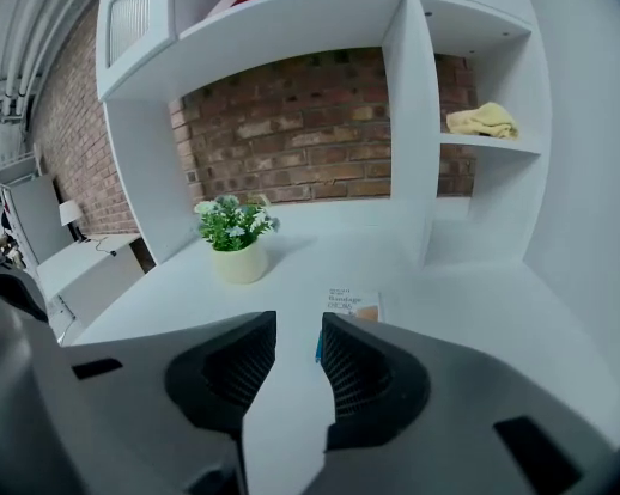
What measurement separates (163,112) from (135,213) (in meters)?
0.358

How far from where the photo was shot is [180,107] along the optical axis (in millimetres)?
465

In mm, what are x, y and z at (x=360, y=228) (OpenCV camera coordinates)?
(151, -54, 525)

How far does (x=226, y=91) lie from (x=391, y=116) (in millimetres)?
528

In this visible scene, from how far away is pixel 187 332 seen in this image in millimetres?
64

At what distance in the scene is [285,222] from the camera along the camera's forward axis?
578mm

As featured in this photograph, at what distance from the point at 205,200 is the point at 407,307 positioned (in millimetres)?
777

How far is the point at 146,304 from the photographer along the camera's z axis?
1.062ft

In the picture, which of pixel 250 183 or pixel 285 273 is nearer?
pixel 285 273

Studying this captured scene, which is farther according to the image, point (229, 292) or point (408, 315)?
point (229, 292)

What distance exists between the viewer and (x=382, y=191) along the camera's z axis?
0.564 metres

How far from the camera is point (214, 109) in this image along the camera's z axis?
469mm

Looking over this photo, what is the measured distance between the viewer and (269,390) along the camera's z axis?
196 millimetres

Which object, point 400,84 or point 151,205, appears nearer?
point 400,84

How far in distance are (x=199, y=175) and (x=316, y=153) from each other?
1.568 feet

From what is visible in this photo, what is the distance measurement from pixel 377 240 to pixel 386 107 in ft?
1.308

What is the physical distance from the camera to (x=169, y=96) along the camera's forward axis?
36.0cm

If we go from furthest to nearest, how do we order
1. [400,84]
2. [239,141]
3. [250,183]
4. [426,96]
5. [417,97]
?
[250,183] > [239,141] > [400,84] > [417,97] > [426,96]

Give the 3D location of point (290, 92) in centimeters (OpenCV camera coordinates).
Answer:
(-5.3, -46.9, 43.0)

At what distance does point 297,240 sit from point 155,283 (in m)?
0.416

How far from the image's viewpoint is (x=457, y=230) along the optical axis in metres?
0.443

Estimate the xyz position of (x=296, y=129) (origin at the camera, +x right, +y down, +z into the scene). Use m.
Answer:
(-0.039, -0.368, 0.492)

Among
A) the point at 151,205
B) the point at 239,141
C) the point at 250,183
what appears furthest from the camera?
the point at 250,183
